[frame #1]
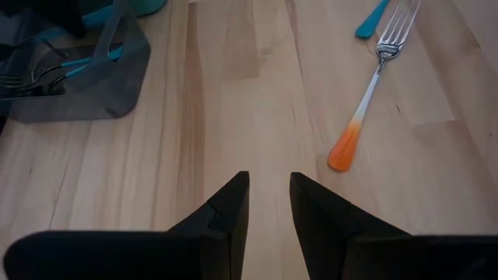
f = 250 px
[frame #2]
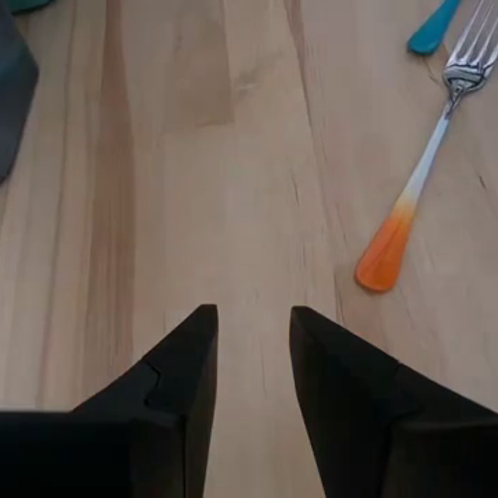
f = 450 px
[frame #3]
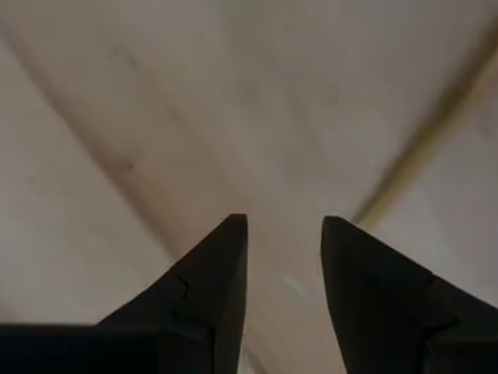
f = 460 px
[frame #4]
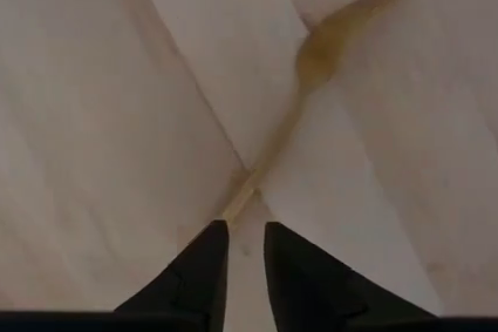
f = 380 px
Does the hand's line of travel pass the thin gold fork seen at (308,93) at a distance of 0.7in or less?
No

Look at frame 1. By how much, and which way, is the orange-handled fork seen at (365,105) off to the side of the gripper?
4in right

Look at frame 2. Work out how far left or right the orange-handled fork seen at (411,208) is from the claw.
4in right

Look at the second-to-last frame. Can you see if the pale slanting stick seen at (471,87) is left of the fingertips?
No

